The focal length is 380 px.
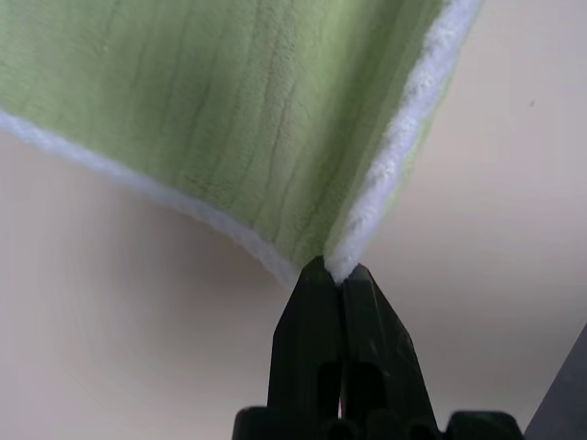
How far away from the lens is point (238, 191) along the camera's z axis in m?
0.138

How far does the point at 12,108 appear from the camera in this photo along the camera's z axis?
135 millimetres

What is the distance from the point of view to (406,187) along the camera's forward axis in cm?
16.6

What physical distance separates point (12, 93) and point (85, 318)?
0.342ft

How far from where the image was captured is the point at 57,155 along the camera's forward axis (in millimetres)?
159

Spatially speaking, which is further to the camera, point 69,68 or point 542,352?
point 542,352

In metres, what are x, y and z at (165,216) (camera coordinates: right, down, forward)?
(-0.057, -0.001, 0.169)

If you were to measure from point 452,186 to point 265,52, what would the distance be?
0.319 feet

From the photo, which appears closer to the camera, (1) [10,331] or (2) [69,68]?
(2) [69,68]

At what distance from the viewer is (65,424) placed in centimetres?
19.9

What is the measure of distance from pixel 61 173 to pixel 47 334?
0.082 metres

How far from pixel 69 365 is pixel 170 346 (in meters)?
0.053

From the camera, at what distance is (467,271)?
177mm

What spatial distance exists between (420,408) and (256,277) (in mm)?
119

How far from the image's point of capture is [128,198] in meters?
0.166

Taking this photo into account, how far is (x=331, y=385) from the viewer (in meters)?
0.075

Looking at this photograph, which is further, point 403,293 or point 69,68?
point 403,293

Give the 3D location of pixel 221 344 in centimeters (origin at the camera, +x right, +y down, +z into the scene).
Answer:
(-3.6, 6.2, 18.6)

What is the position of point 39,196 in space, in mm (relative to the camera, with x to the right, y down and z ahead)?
(-111, -10, 166)

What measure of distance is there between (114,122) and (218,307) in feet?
0.307

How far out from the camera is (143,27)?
12.7 cm
